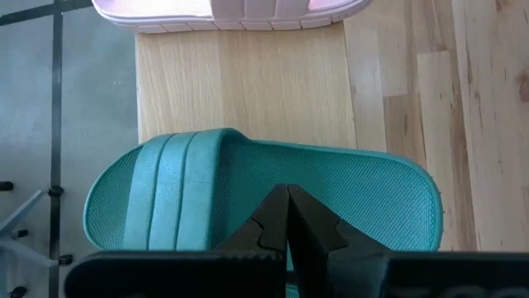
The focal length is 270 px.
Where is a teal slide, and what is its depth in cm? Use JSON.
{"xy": [177, 194], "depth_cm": 16.7}
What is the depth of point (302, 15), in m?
0.199
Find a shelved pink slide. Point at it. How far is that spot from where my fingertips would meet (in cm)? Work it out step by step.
Where the fingertips would meet: at (291, 198), depth ≈ 11.0 cm
Shelved pink slide: at (144, 16), depth ≈ 22.3 cm
Forward = object depth - fingertip depth = 22.3 - 11.0 = 11.3 cm
Right of the fingertips ≈ -11.3 cm
Down from the fingertips ≈ -13.2 cm
Total distance = √(forward² + right² + down²) = √(11.3² + (-11.3)² + (-13.2)²) = 20.7 cm
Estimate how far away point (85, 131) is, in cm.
152.4
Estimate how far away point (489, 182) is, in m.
0.300
